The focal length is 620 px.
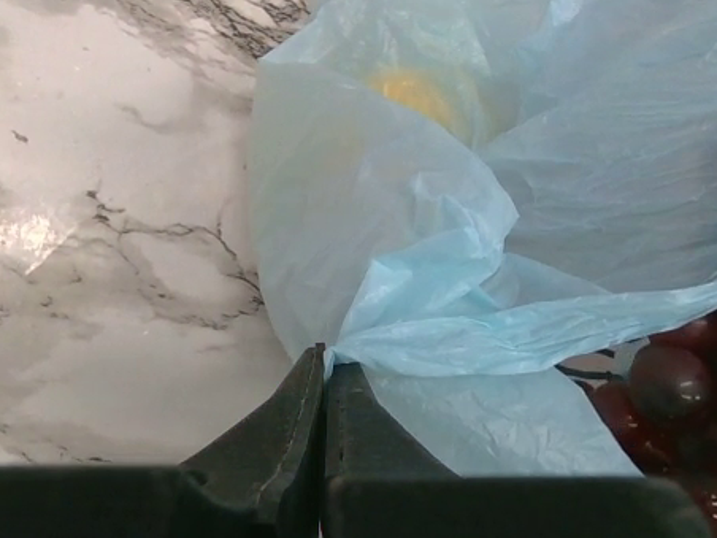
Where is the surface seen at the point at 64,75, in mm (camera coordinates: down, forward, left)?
(-77, 248, 117)

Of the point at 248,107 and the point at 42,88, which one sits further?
the point at 248,107

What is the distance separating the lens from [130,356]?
0.252 meters

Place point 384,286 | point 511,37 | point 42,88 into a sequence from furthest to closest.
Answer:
point 511,37
point 42,88
point 384,286

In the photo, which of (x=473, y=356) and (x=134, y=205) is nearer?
(x=473, y=356)

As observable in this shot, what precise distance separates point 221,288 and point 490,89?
0.466ft

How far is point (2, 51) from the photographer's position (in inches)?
9.39

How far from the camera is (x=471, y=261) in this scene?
0.513 feet

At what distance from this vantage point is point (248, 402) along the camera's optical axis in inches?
10.72

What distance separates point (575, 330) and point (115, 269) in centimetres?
18.1

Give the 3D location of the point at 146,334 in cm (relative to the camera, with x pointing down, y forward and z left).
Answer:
(2.7, 25.5, 8.7)

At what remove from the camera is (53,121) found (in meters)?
0.245

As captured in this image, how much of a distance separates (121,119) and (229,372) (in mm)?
115

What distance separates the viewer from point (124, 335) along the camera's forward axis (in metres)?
0.252

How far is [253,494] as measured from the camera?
67 mm

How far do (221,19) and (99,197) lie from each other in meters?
0.097

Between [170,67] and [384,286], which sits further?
[170,67]

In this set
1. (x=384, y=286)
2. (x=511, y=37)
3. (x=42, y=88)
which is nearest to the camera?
(x=384, y=286)

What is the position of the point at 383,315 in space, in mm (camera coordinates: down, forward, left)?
(11, 149, -6)

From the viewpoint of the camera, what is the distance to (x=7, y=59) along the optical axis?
0.239m

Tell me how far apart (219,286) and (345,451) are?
0.641ft

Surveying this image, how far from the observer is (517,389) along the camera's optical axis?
0.512 feet

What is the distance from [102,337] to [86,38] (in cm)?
12.1
